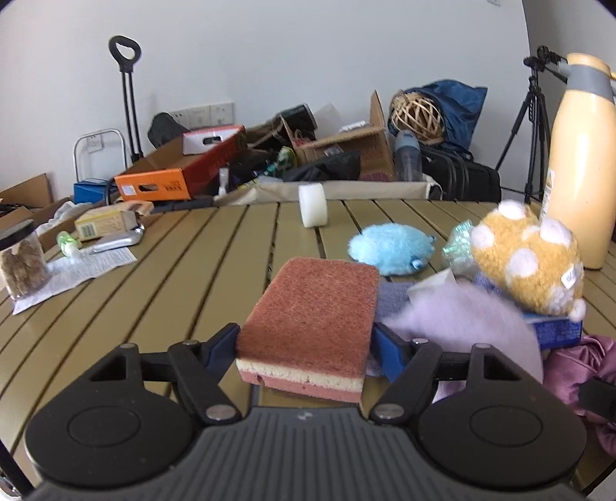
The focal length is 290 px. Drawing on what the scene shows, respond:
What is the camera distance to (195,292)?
27.4 cm

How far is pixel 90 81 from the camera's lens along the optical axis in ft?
2.607

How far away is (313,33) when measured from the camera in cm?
83.5

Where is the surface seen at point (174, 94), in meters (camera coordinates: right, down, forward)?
(-0.511, -0.626, 0.895)

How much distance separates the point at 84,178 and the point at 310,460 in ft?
4.640

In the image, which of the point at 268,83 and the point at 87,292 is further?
the point at 268,83

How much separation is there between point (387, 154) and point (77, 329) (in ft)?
2.329

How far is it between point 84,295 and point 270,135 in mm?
746

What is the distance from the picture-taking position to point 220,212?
0.510 metres

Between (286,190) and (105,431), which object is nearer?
(105,431)

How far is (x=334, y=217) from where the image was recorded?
45.6 centimetres

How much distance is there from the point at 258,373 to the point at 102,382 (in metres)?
0.086

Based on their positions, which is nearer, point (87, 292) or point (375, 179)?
point (87, 292)

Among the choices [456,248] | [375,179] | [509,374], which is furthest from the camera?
[375,179]

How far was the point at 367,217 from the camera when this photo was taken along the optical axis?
0.452 meters

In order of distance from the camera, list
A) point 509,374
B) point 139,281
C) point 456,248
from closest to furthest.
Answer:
point 509,374, point 456,248, point 139,281

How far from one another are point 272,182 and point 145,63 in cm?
87.1

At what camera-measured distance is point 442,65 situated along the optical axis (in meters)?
0.889

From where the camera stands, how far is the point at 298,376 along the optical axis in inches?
5.07

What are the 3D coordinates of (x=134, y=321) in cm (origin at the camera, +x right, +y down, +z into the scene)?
(-16.1, 6.0, 22.9)

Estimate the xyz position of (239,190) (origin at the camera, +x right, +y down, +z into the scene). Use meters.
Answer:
(-0.139, -0.136, 0.570)

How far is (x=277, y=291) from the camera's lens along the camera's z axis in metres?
0.169

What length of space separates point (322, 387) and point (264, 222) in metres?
0.349
